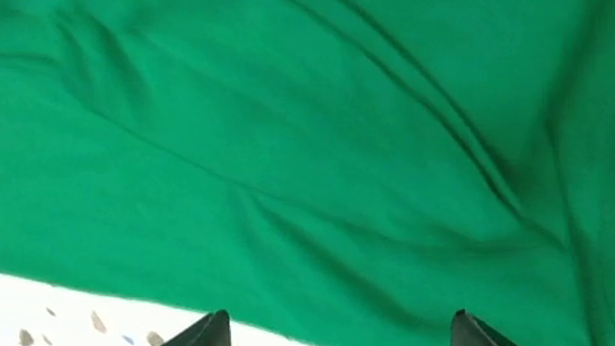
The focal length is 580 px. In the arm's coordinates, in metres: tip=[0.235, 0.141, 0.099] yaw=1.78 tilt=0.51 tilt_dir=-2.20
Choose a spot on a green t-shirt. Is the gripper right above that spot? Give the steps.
Green t-shirt: pixel (303, 83)
Where the gripper would land: (420, 196)
Gap right in the picture ≈ -0.046 m
Gap up in the picture ≈ 0.040 m
Picture right, in the arm's axes = (cos(yaw), sin(yaw)) = (cos(1.78), sin(1.78)) = (-0.208, 0.978)
Picture up, in the arm's axes = (-sin(yaw), cos(yaw)) = (-0.978, -0.208)
Move = gap right × picture right + gap up × picture up = -0.046 × (-0.208, 0.978) + 0.040 × (-0.978, -0.208) = (-0.030, -0.053) m
Goal = tip + move = (0.235, 0.141) + (-0.030, -0.053) = (0.205, 0.088) m
Distance to move = √((-0.030)² + (-0.053)²) = 0.061 m
Lined up (within 0.02 m)? 0.061 ≥ 0.02, so no
